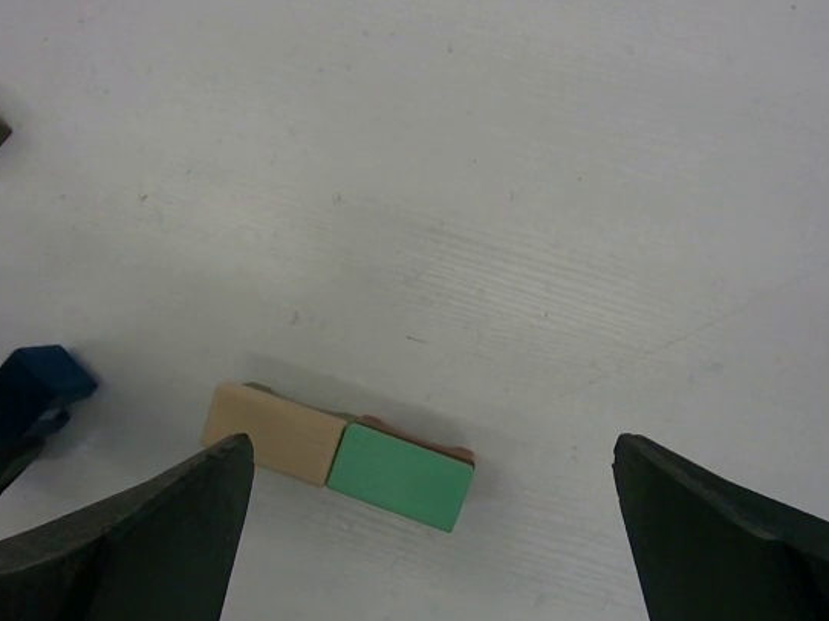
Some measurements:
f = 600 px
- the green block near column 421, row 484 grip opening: 2.9 cm
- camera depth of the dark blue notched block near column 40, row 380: 27.3 cm
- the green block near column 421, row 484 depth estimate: 25.6 cm
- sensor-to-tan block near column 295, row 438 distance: 25.8 cm
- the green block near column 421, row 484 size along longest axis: 5.7 cm
